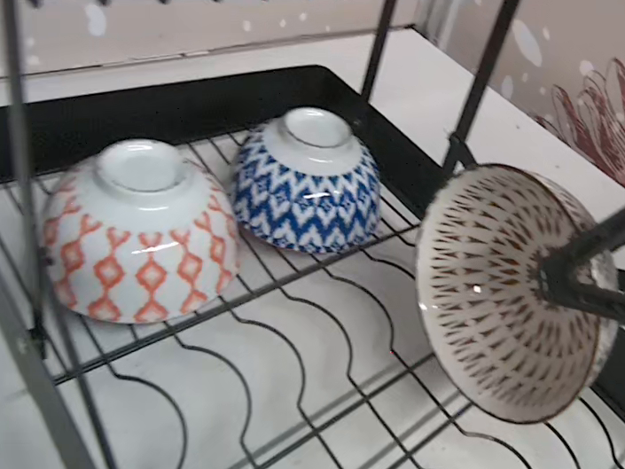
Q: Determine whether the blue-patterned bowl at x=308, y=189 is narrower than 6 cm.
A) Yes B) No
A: B)
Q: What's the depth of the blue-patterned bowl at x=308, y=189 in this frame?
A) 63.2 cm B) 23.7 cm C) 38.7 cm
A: C)
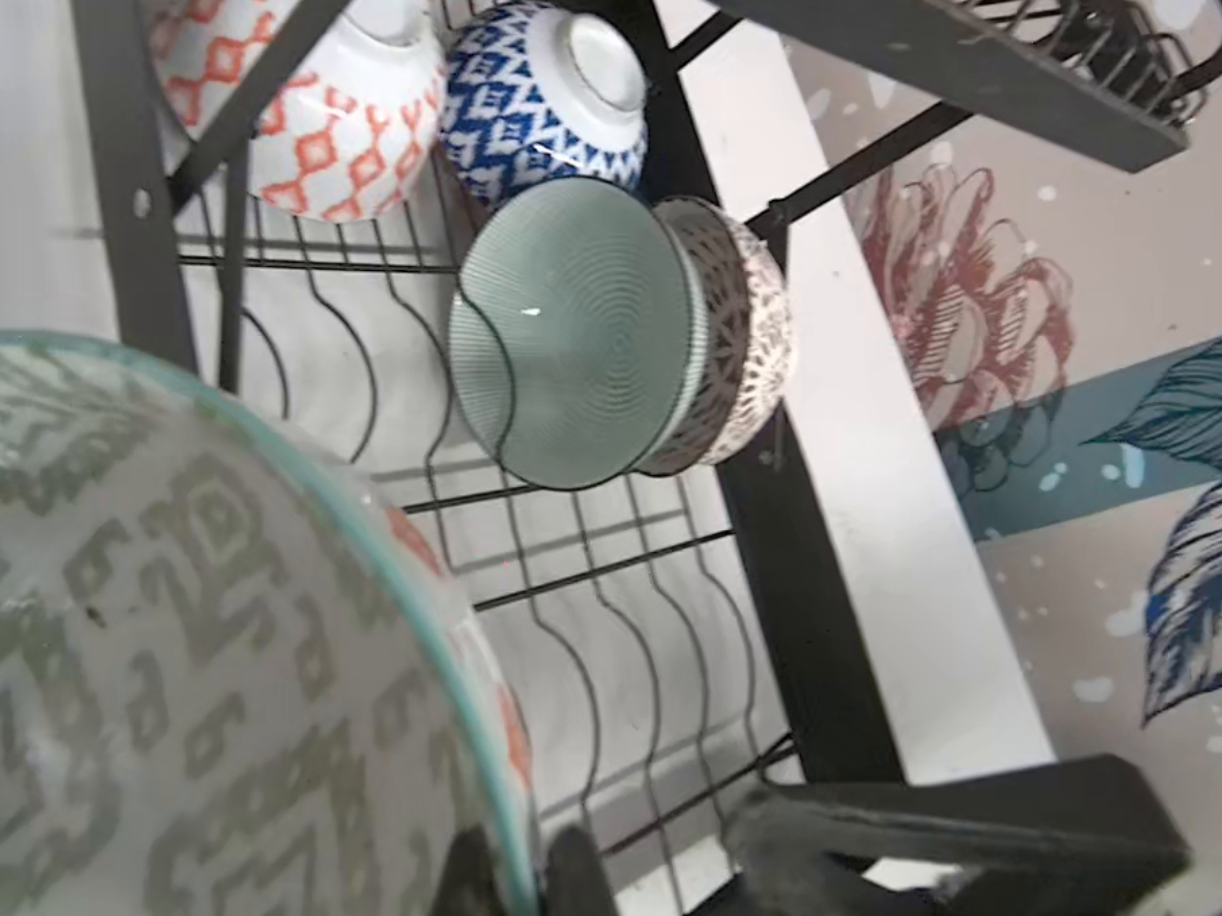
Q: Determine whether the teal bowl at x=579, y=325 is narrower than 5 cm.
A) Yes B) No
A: B)
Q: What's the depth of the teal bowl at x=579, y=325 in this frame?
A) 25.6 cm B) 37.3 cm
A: B)
